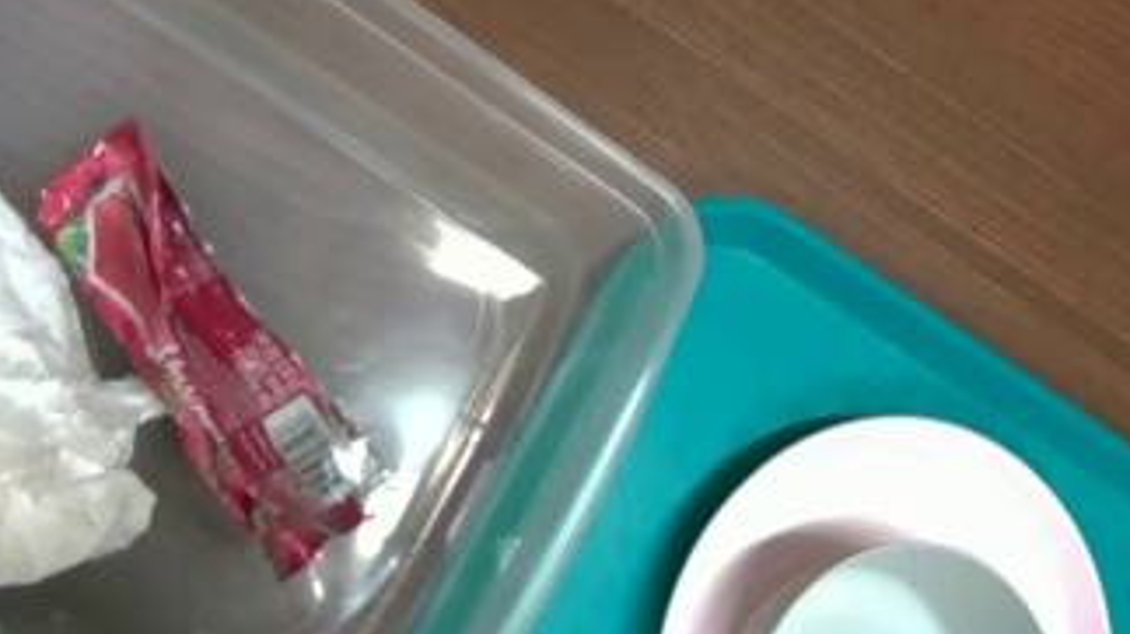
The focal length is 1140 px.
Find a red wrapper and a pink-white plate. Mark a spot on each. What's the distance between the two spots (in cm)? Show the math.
Red wrapper: at (274, 446), depth ≈ 32.1 cm
Pink-white plate: at (897, 478), depth ≈ 41.6 cm
Difference across the image ≈ 19.8 cm
Depth difference = 41.6 - 32.1 = 9.5 cm
Total distance = sqrt(difference across the image^2 + depth difference^2) = sqrt(19.8^2 + 9.5^2) = 22.0 cm
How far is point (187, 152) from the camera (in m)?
0.349
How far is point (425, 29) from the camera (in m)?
0.274
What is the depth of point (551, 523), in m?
0.287
